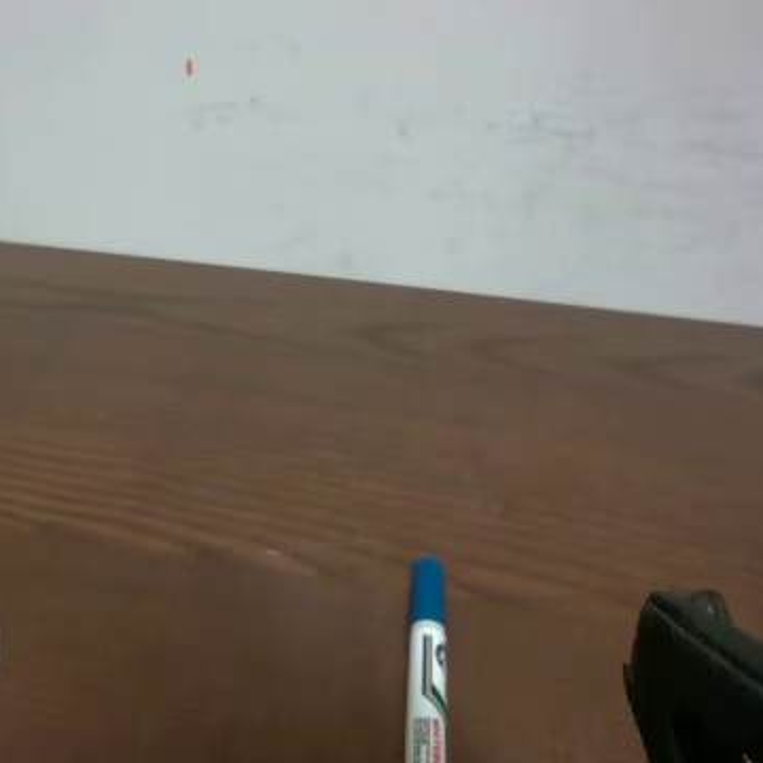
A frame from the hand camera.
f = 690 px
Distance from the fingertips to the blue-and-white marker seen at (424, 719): 179 mm.
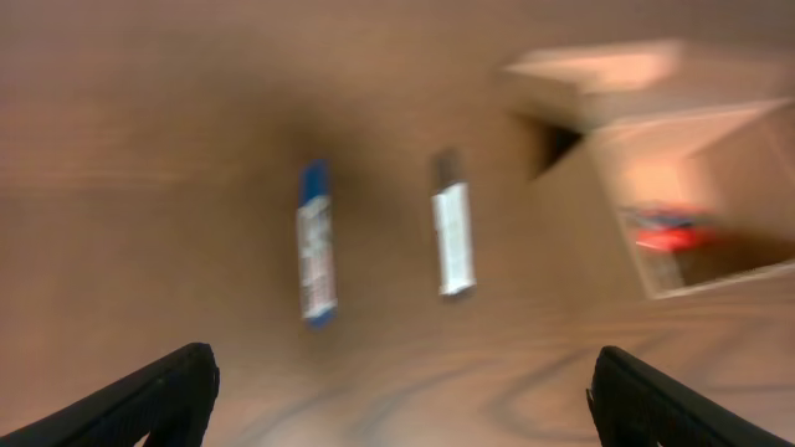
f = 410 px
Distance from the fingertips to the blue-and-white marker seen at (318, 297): 248 mm.
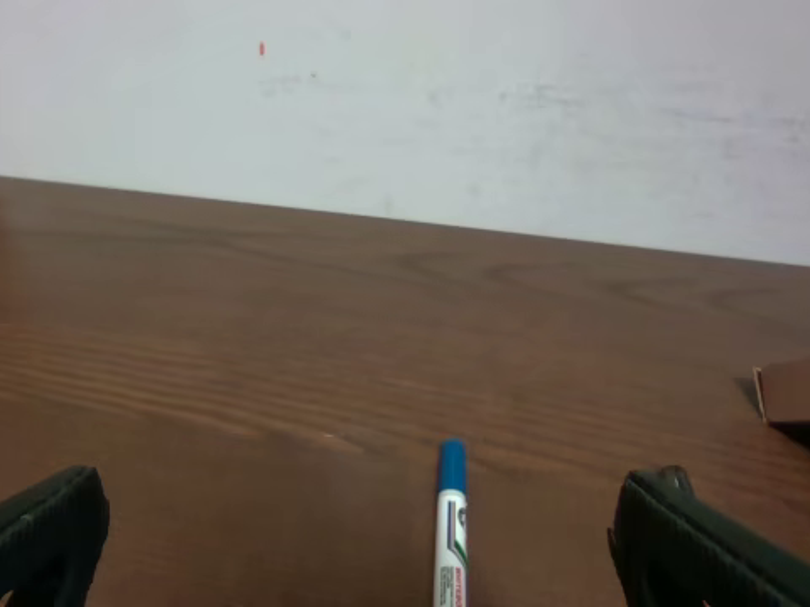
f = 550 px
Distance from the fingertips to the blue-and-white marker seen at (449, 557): 182 mm.
